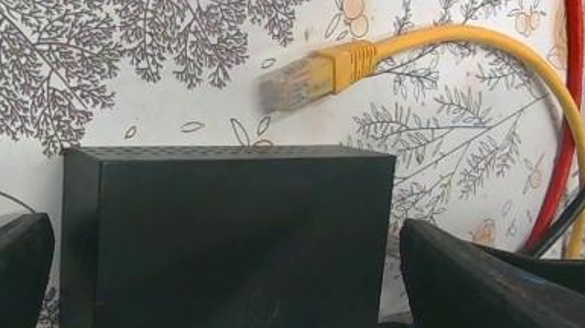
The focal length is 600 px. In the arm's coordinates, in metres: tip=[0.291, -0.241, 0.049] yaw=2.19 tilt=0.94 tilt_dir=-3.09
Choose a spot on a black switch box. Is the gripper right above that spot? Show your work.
Black switch box: at (222, 268)
Going straight down, the gripper lands at: (215, 227)
Error right in the image ≈ 0.003 m
Error up in the image ≈ -0.012 m
Image right, in the arm's axes = (cos(yaw), sin(yaw)) = (cos(2.19), sin(2.19)) = (-0.580, 0.814)
Image up, in the arm's axes = (-sin(yaw), cos(yaw)) = (-0.814, -0.580)
Move = error right × image right + error up × image up = 0.003 × (-0.580, 0.814) + (-0.012) × (-0.814, -0.580) = (0.008, 0.009) m
Goal = tip + move = (0.291, -0.241) + (0.008, 0.009) = (0.299, -0.232) m
Length of the move = √(0.008² + 0.009²) = 0.012 m
Lined up (within 0.02 m)? 0.012 < 0.02, so yes
